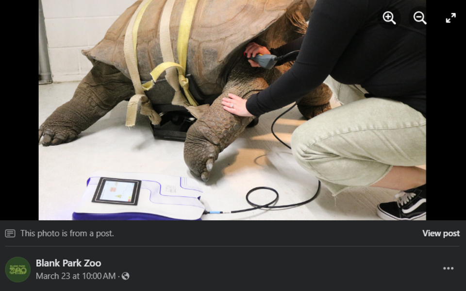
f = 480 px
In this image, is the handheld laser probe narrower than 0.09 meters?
yes
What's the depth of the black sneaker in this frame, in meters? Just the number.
1.49
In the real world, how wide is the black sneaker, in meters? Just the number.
0.09
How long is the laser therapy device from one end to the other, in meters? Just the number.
0.37
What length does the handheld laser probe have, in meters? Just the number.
0.19
